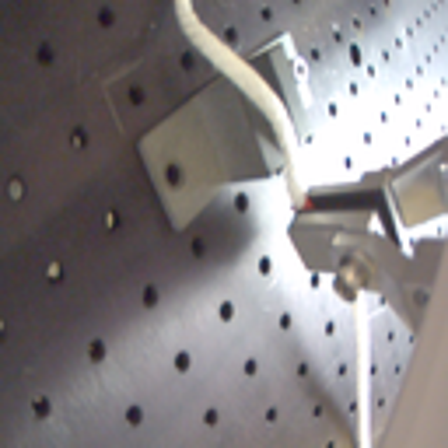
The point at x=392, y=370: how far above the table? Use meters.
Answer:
approx. 0.000 metres
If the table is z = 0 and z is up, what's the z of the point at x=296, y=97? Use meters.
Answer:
approx. 0.028 metres
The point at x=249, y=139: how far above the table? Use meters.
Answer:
approx. 0.024 metres
